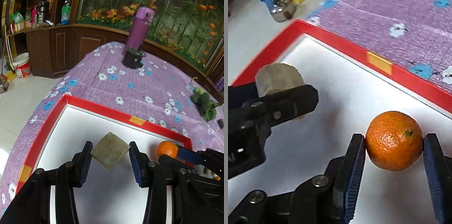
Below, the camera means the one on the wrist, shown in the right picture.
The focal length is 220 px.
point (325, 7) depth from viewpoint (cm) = 26.1
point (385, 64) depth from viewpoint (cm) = 16.3
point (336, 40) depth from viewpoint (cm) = 19.9
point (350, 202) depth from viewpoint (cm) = 7.8
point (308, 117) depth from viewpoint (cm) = 19.7
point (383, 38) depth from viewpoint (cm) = 21.6
